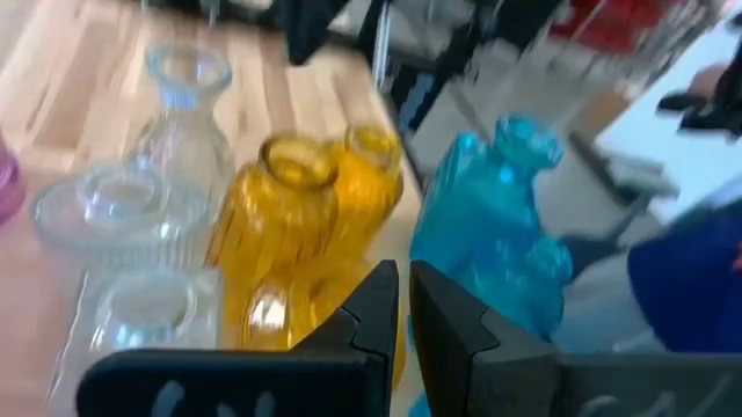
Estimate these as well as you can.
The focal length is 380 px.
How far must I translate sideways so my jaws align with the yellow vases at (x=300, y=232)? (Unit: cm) left by 4.4
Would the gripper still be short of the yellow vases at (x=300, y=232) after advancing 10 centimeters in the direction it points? Nope
